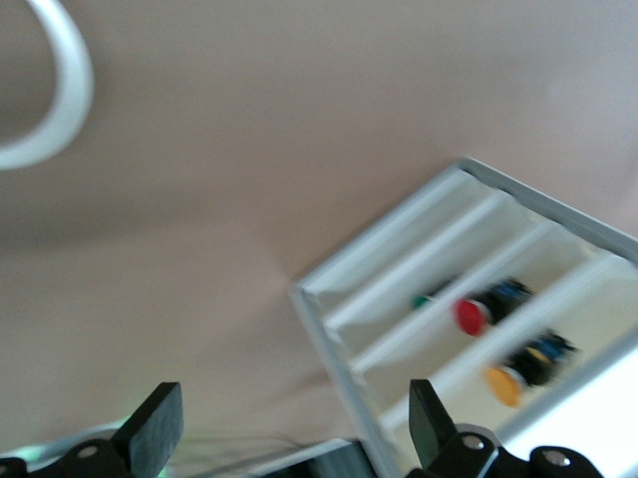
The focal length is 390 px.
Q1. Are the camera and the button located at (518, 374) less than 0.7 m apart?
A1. yes

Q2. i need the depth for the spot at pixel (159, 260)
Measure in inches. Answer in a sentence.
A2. The z-distance from the camera to the spot at pixel (159, 260) is 16.6 in.

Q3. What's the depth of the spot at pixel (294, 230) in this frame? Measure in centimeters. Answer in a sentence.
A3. The spot at pixel (294, 230) appears at a camera distance of 46.7 cm.

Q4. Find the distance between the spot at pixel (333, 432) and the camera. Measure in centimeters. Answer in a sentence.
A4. Along the camera's viewing axis, the spot at pixel (333, 432) is 75.7 cm out.

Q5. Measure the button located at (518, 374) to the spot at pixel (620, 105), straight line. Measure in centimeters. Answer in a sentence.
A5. The Euclidean distance from the button located at (518, 374) to the spot at pixel (620, 105) measures 46.5 cm.

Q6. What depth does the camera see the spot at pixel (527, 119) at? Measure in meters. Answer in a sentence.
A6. The spot at pixel (527, 119) lies at roughly 0.504 m from the camera.

